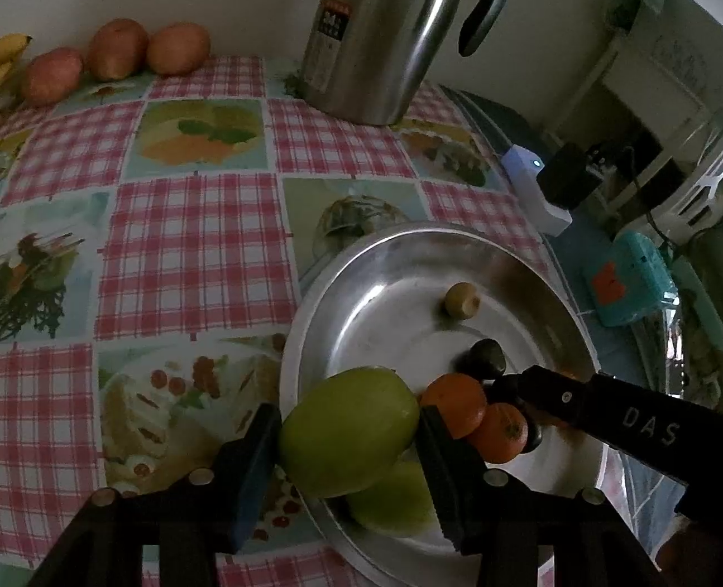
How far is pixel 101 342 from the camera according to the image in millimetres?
148

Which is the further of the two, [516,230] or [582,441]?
[516,230]

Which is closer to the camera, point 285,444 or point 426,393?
point 285,444

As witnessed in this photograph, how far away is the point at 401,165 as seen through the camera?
0.296 m

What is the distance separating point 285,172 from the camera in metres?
0.249

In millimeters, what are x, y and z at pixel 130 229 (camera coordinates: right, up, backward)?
(-149, 45, -184)

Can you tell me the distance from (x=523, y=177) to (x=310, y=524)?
382 mm

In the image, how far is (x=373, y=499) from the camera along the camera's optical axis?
132 millimetres

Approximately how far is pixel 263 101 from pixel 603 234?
47.6cm

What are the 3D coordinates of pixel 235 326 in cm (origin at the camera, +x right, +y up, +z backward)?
(-6.9, -1.8, -18.0)

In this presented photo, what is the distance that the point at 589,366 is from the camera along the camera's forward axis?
8.57 inches

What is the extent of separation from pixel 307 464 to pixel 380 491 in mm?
59

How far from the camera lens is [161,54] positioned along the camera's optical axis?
252 mm

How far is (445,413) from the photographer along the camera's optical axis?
165 mm

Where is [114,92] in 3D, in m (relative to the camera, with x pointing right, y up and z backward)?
(-0.255, 0.222, -0.246)

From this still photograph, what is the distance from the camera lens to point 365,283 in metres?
0.202

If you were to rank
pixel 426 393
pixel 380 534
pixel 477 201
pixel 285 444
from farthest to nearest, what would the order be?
pixel 477 201 → pixel 426 393 → pixel 380 534 → pixel 285 444

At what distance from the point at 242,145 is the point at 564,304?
0.283m

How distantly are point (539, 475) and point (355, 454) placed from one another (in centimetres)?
17.5

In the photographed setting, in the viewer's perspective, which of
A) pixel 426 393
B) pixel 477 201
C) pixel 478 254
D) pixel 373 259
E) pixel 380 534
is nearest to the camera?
pixel 380 534

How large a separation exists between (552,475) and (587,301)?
0.646 ft

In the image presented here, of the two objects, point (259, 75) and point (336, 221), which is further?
point (259, 75)

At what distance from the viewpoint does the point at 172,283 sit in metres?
0.178
